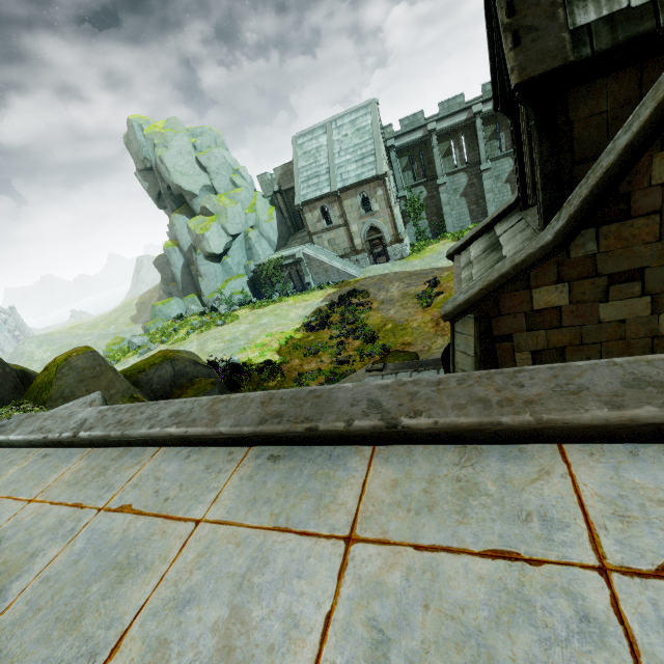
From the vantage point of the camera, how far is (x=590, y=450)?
2100 millimetres

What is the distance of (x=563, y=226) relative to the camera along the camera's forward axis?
5.13 metres

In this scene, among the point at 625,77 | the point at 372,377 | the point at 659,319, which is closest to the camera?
the point at 625,77

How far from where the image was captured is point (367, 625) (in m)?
1.67

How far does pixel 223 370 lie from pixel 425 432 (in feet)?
52.5

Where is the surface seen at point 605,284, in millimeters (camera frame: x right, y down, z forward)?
(4558, -787, 5535)

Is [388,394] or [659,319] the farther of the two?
[659,319]

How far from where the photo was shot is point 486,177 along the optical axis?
96.2 feet

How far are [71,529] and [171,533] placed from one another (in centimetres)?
125

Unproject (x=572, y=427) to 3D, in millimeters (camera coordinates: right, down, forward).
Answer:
(1495, 597, 2066)

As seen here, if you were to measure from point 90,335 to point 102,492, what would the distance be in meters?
73.4

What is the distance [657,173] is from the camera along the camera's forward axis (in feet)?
15.4

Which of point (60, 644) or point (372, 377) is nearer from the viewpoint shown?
point (60, 644)

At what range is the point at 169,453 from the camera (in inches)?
144

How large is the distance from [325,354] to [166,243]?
2960 cm

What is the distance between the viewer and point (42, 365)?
56625 mm

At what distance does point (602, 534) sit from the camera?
168 centimetres

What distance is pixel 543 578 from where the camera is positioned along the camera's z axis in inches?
63.2

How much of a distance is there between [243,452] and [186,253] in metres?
38.9

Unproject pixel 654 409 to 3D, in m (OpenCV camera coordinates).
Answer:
(1.89, 0.45, 1.95)

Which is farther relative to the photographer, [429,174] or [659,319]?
[429,174]

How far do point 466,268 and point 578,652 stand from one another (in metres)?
7.83

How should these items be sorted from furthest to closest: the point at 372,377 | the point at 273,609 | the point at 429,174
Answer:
1. the point at 429,174
2. the point at 372,377
3. the point at 273,609
